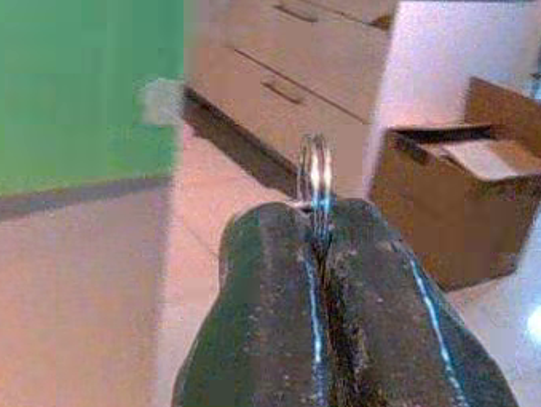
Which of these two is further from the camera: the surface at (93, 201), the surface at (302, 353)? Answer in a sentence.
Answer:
Comparing how far the surface at (93, 201) and the surface at (302, 353) are from the camera, the farther is the surface at (93, 201).
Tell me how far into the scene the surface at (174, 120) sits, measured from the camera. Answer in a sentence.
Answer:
Along the camera's viewing axis, the surface at (174, 120) is 607 mm out.
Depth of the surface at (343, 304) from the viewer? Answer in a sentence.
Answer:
Seen from the camera, the surface at (343, 304) lies at a depth of 71 mm.
